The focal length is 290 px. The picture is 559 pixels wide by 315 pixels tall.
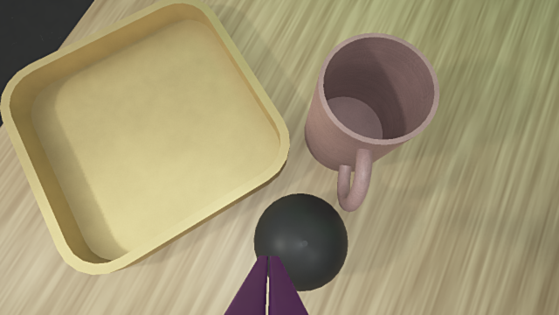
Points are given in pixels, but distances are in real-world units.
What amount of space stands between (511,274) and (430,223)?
0.074 meters

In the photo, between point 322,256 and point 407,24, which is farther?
point 407,24

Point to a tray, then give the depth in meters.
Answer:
(141, 134), 0.256 meters

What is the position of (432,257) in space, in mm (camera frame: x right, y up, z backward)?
(126, -82, -238)

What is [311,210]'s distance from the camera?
187 mm

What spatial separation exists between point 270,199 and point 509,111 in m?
0.234

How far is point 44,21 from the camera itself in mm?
1261

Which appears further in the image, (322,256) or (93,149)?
(93,149)

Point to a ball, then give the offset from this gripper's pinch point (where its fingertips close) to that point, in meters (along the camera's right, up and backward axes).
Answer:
(303, 239), offset (0.020, 0.000, -0.039)

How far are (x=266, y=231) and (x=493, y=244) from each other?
7.69 inches

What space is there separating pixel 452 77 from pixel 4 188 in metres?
0.412

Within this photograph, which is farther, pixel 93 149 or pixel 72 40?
pixel 72 40

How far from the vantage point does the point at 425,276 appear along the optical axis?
235 millimetres

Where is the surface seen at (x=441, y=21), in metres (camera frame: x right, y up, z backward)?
(0.161, 0.135, -0.288)

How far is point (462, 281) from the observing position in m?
0.235

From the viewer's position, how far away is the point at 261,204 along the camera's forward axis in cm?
24.7

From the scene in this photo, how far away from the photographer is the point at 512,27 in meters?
0.287

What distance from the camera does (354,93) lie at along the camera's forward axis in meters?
0.255

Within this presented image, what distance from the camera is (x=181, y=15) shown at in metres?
0.276

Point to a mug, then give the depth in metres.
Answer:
(369, 104), 0.261 metres
